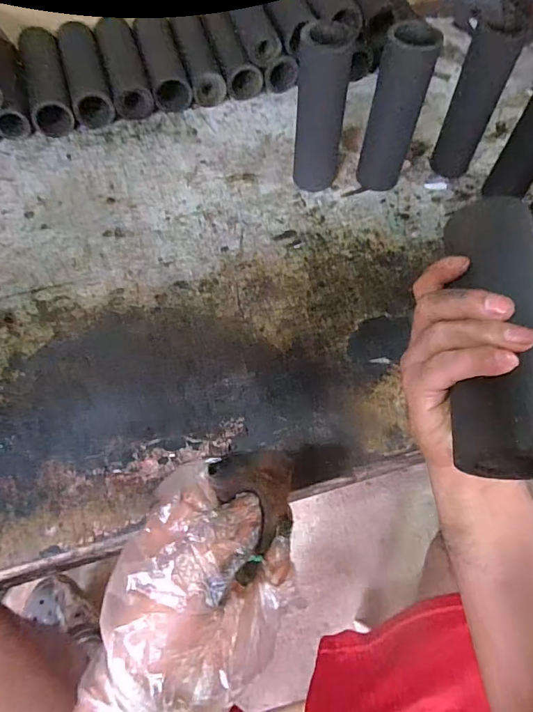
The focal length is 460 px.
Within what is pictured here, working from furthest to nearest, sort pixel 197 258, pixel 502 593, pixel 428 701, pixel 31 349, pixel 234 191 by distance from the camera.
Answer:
pixel 234 191 → pixel 197 258 → pixel 31 349 → pixel 428 701 → pixel 502 593

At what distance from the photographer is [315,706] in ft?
1.451

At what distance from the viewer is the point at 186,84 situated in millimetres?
659

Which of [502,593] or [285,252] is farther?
[285,252]

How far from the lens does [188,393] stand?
0.461 metres

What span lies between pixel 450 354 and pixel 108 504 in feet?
1.025

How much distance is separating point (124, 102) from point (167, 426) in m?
0.485

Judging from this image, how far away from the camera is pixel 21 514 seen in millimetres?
398

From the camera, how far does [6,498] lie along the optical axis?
1.334ft

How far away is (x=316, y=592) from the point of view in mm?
860

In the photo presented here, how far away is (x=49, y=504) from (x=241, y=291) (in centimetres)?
28.9

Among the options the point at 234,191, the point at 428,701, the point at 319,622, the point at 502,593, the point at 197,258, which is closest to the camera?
the point at 502,593

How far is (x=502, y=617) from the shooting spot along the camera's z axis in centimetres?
28.4

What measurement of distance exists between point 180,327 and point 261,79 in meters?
0.412

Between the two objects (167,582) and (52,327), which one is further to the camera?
(52,327)

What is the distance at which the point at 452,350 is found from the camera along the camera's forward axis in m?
0.264

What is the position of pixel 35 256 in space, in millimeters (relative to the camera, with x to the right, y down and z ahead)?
(-272, -117, 540)

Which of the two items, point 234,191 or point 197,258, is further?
point 234,191

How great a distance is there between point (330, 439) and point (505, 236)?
23.6 cm

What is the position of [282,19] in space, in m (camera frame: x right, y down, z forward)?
(0.022, -0.452, 0.616)

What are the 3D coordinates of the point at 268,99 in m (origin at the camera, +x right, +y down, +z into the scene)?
(0.003, -0.386, 0.688)

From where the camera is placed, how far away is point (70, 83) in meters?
0.638

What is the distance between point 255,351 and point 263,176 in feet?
0.886
